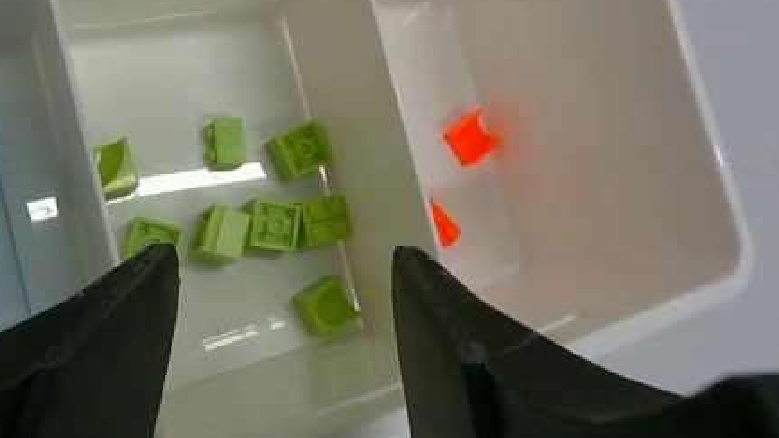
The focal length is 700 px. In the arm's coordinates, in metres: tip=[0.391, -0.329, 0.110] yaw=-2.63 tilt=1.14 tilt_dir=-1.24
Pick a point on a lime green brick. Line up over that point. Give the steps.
Lime green brick: at (323, 304)
Where the gripper would land: (202, 290)
Gap right in the picture ≈ 0.041 m
Gap up in the picture ≈ -0.004 m
Picture right, in the arm's axes = (cos(yaw), sin(yaw)) = (cos(-2.63), sin(-2.63)) = (-0.872, -0.490)
Picture up, in the arm's axes = (-sin(yaw), cos(yaw)) = (0.490, -0.872)
Move = gap right · picture right + gap up · picture up = 0.041 · (-0.872, -0.490) + (-0.004) · (0.490, -0.872) = (-0.038, -0.017) m
Target = tip + move = (0.391, -0.329) + (-0.038, -0.017) = (0.353, -0.346) m
Distance to move = √((-0.038)² + (-0.017)²) = 0.042 m
Lined up before the move (within 0.02 m)? 0.042 ≥ 0.02, so no
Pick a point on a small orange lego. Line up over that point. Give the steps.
Small orange lego: at (467, 137)
Where the gripper would land: (202, 290)
Gap right in the picture ≈ 0.103 m
Gap up in the picture ≈ 0.063 m
Picture right, in the arm's axes = (cos(yaw), sin(yaw)) = (cos(-2.63), sin(-2.63)) = (-0.872, -0.490)
Picture up, in the arm's axes = (-sin(yaw), cos(yaw)) = (0.490, -0.872)
Move = gap right · picture right + gap up · picture up = 0.103 · (-0.872, -0.490) + 0.063 · (0.490, -0.872) = (-0.059, -0.105) m
Target = tip + move = (0.391, -0.329) + (-0.059, -0.105) = (0.332, -0.434) m
Distance to move = √((-0.059)² + (-0.105)²) = 0.120 m
Lined up before the move (within 0.02 m)? 0.120 ≥ 0.02, so no
